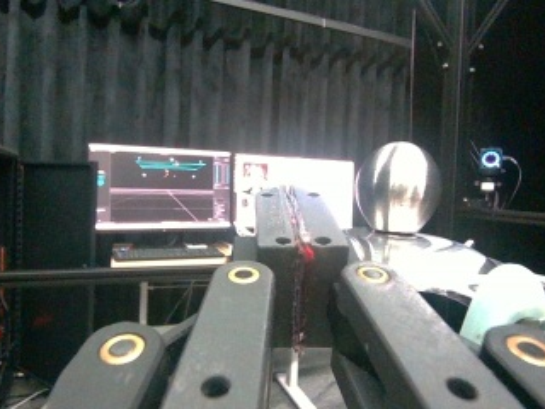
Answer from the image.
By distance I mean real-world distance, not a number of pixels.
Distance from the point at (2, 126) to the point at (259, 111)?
The actual distance between the point at (259, 111) and the point at (2, 126) is close to 126 centimetres.

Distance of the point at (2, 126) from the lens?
From the lens, the point at (2, 126) is about 159 centimetres away.

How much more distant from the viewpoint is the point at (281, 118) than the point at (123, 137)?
The offset in depth of the point at (281, 118) relative to the point at (123, 137) is 33 centimetres.

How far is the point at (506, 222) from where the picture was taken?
From where the picture was taken, the point at (506, 222) is about 132 centimetres away.

